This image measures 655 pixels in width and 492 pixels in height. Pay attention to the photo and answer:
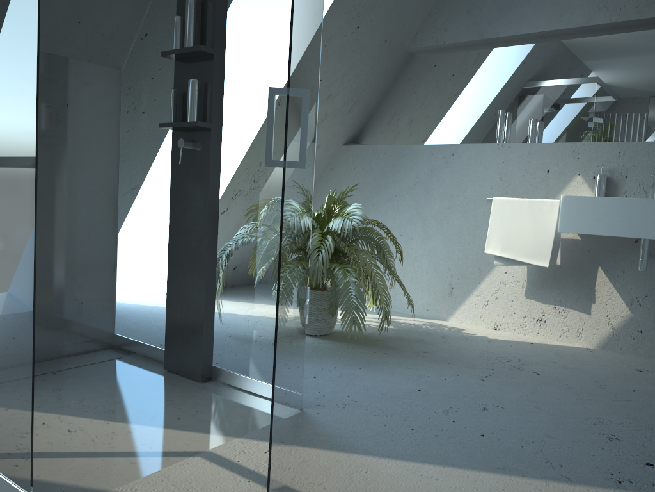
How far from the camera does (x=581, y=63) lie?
351cm

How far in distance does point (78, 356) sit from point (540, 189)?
2.81 metres

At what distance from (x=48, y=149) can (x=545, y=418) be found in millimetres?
2374

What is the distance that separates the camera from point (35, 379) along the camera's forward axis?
92.1 inches

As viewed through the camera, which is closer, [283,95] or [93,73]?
[283,95]

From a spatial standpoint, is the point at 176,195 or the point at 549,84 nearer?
the point at 176,195

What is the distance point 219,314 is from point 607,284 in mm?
2314

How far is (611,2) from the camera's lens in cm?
329

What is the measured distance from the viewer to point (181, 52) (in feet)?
7.52

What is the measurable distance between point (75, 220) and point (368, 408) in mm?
1596

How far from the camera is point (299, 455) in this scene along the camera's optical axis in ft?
5.78

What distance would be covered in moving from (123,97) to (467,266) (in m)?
2.40

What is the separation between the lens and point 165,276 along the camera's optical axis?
2608mm

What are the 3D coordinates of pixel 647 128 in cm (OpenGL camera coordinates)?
(187, 68, -331)

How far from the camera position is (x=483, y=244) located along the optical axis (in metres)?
3.80

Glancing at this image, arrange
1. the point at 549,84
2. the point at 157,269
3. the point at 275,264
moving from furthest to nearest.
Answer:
the point at 549,84 > the point at 157,269 > the point at 275,264

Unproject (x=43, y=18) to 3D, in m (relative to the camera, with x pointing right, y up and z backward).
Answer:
(-1.19, 0.95, -2.36)

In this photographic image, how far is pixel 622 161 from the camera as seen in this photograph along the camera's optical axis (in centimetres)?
329

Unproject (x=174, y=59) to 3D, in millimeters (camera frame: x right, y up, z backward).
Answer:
(-650, 792, -2408)

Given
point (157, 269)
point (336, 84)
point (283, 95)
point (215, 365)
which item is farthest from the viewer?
point (336, 84)

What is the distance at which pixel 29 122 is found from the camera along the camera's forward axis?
1289 millimetres

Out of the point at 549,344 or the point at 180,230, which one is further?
the point at 549,344

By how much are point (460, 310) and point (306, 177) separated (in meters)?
2.53
